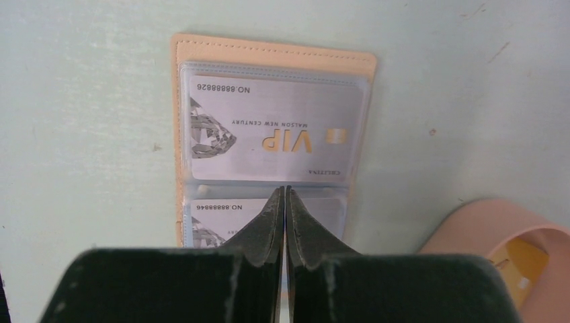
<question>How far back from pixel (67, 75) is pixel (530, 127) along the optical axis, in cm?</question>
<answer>4.7 centimeters.</answer>
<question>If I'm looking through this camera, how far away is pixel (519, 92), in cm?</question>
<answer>17.7 centimeters.</answer>
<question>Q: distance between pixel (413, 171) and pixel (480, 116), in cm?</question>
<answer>5.3 centimeters.</answer>
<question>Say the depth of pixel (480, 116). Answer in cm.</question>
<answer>17.9 centimeters.</answer>
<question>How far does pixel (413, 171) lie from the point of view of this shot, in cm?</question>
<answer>18.4 centimeters.</answer>
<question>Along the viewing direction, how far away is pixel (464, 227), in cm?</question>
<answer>17.9 centimeters.</answer>
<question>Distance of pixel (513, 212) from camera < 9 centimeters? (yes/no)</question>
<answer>No.</answer>
